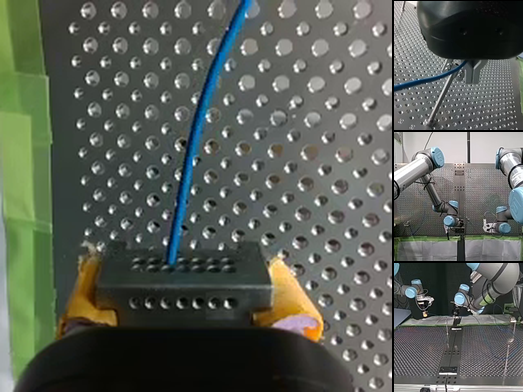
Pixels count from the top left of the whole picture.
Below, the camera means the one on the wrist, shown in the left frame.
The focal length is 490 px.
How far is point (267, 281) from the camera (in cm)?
12.4
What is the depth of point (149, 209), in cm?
34.2
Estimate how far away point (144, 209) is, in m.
0.343
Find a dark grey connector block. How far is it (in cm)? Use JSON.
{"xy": [183, 271], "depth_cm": 13.0}
